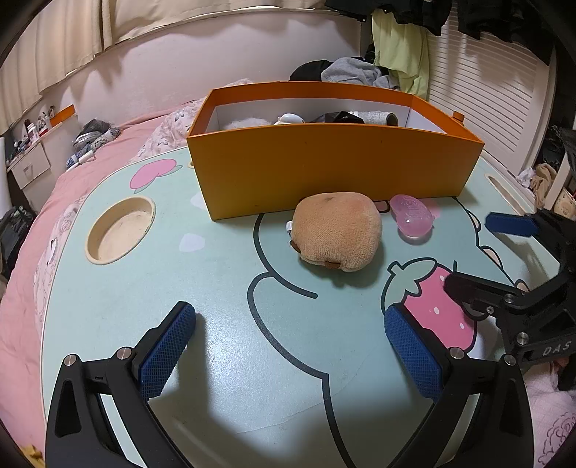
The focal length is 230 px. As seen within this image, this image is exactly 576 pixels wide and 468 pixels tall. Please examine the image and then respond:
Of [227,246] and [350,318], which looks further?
[227,246]

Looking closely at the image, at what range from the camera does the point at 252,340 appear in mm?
102

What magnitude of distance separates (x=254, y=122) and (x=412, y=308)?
21.2 centimetres

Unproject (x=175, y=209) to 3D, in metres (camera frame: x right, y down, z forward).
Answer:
(-0.094, -0.021, 0.170)

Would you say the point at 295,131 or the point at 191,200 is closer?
the point at 295,131

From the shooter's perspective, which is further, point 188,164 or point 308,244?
point 188,164

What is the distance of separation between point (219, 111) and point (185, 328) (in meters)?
0.21

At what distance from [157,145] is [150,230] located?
682mm

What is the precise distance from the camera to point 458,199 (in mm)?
185

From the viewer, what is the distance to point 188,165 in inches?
8.56

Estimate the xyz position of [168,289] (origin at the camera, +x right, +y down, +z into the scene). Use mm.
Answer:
(-72, 33, 120)

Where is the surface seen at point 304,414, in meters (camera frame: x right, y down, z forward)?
(0.007, 0.080, 0.076)

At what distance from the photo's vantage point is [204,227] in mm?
155

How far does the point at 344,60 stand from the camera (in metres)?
0.92

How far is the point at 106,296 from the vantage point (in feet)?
0.37

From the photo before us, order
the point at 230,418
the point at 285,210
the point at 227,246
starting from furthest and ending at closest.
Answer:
the point at 285,210 > the point at 227,246 > the point at 230,418

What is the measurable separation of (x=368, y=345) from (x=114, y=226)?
226 millimetres

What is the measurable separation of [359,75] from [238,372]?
4.180 ft

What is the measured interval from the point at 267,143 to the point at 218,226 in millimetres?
69

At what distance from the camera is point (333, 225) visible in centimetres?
11.3

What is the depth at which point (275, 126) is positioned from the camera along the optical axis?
114 millimetres

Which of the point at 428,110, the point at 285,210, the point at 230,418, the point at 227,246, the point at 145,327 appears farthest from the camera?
the point at 428,110

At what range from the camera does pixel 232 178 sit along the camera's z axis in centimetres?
13.5
